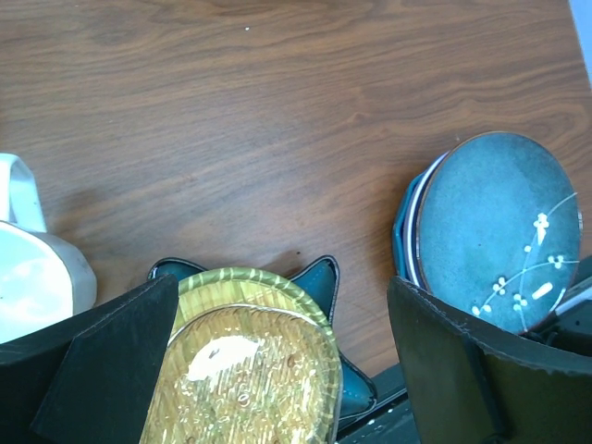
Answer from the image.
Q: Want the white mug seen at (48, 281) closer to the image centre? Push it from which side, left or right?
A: Left.
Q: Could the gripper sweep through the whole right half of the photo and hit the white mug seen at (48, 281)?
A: No.
